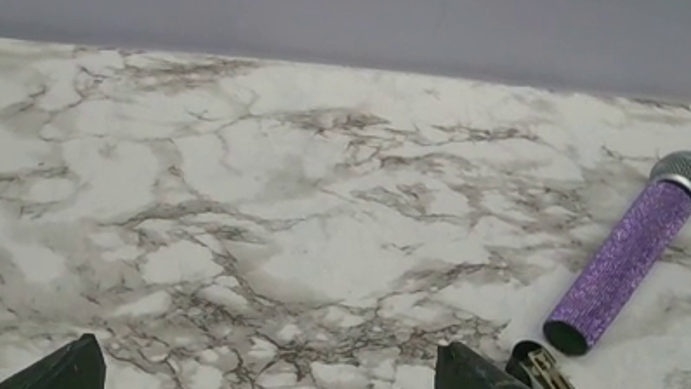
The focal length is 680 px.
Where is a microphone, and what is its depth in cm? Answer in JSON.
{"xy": [683, 178], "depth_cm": 56.0}
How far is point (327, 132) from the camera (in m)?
0.610
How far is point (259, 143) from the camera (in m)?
0.593
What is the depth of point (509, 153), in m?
0.618
